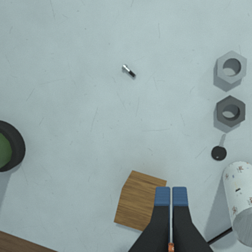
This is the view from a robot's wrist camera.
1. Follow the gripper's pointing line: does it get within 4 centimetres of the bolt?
No.
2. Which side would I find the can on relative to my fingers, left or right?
That's right.
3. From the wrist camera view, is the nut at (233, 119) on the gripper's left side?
No.
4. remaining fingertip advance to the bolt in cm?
Estimated 27.1 centimetres.
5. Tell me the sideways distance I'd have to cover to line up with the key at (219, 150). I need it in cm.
7.6 centimetres right to line up with the key at (219, 150).
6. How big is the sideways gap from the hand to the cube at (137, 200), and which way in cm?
I'd say 4.8 centimetres left.
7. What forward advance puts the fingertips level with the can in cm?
Roughly 13.3 centimetres ahead of the tips.
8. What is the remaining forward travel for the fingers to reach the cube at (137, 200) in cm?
Around 21.4 centimetres forward.
